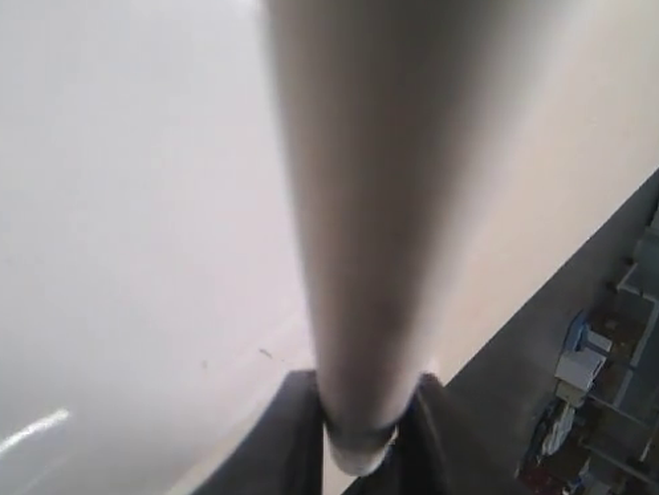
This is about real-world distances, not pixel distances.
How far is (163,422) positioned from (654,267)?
14.211 feet

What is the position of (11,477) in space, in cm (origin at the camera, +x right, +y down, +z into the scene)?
(-6.2, 4.5, 13.3)

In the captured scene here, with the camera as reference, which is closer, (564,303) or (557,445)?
(564,303)

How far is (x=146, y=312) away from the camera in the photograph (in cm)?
14.2

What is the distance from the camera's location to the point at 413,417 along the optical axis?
0.098 m

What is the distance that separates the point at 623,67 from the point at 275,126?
0.857 feet

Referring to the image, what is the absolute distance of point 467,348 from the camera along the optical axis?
12.99 inches

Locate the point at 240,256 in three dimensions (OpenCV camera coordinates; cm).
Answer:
(-2.1, 0.2, 15.8)

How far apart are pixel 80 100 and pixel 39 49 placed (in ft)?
0.035

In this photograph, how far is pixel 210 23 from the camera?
123 mm

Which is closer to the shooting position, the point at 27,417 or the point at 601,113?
the point at 27,417

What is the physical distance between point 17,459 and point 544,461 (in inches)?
175.56

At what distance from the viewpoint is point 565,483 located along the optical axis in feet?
13.266

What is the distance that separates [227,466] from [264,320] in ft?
0.307

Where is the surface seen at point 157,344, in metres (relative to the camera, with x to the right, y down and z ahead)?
(-0.039, 0.022, 0.149)

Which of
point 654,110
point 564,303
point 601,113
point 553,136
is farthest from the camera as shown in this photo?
point 564,303

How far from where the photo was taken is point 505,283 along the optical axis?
336mm

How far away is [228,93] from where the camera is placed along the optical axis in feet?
0.439

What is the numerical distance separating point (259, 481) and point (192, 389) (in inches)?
3.54

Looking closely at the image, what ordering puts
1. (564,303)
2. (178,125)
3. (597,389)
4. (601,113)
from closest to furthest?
(178,125)
(601,113)
(564,303)
(597,389)

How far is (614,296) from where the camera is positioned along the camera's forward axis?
4.026m

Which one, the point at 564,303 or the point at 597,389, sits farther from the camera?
the point at 597,389

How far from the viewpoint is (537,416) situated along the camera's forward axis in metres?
3.964
